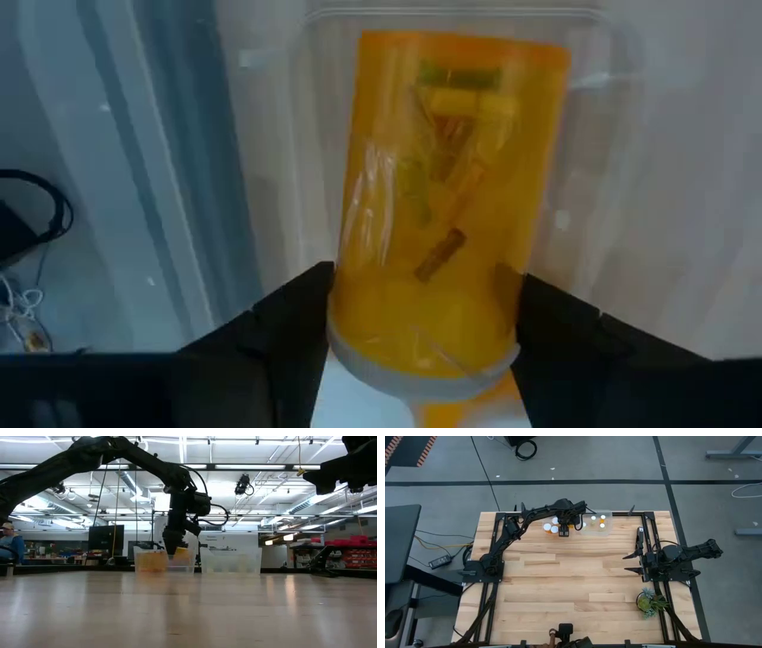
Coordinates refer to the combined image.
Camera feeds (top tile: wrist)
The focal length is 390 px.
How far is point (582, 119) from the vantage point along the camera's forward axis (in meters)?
0.118

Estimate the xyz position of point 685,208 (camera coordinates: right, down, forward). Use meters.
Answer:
(0.096, -0.003, 0.121)

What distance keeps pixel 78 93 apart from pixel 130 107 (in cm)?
2.7

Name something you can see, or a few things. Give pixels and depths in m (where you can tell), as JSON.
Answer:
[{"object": "clear bin", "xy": [238, 178]}, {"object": "white cap", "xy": [411, 393], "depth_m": 0.071}, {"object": "orange medicine bottle", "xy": [448, 178], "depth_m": 0.069}]

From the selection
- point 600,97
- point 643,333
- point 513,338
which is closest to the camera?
point 643,333

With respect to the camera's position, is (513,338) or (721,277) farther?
(721,277)

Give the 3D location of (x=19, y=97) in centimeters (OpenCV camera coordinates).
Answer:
(-16.9, -5.5, 17.7)

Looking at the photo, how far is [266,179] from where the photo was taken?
16.1 centimetres

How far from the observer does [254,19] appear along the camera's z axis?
132mm

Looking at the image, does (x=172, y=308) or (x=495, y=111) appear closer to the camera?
(x=495, y=111)

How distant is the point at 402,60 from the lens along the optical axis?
0.227 ft

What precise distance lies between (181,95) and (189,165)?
1.18 inches

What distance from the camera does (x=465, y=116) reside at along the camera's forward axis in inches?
2.70

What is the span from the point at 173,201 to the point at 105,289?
96 millimetres

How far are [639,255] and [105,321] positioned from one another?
29.1 cm

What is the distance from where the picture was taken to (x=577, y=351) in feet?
0.221

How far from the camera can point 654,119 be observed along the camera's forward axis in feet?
0.370

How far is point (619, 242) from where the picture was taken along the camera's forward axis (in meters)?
0.131
